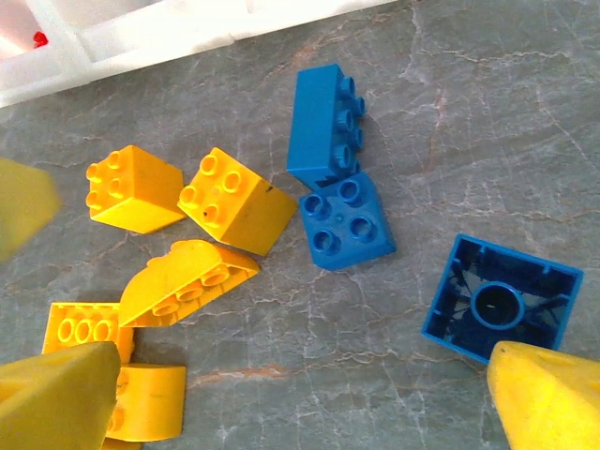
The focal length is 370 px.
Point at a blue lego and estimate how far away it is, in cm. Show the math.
Position in the image: (499, 292)
Edges: (482, 362), (520, 252)
Size in pixels = √((520 - 482)² + (362 - 252)²) = 116 px
Actual size ≈ 3.1 cm
Depth = focal length × actual size / size in pixels = 370 × 3.1 / 116 = 9.9 cm
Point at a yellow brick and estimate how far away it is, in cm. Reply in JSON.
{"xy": [236, 205], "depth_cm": 15.0}
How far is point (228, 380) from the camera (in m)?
0.174
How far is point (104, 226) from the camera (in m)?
0.242
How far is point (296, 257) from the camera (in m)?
0.175
